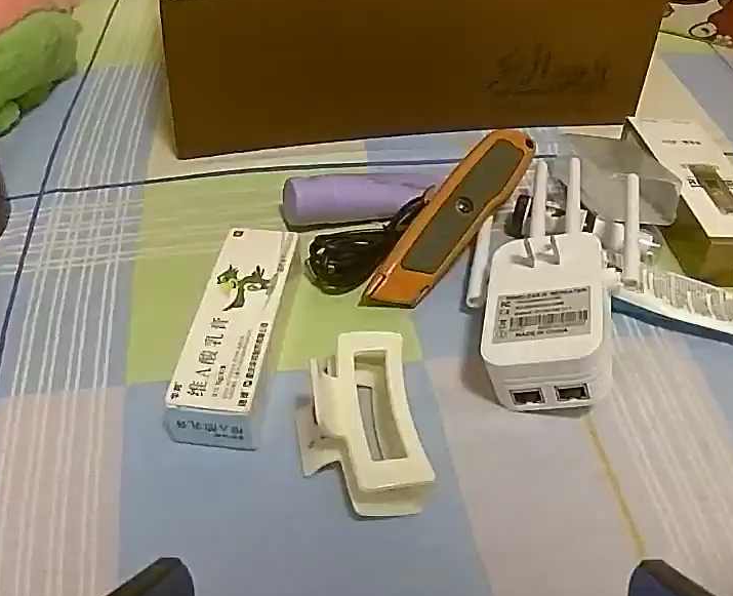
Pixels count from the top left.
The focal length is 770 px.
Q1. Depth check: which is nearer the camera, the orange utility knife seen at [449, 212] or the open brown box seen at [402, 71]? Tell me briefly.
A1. Going with the orange utility knife.

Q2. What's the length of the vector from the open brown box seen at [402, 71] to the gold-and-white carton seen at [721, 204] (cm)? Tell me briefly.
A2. I get 21.7 cm.

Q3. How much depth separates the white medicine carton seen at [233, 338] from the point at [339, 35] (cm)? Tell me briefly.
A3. It's 10.7 cm farther away.

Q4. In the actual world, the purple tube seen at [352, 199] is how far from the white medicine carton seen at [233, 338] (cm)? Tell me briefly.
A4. I get 13.1 cm.

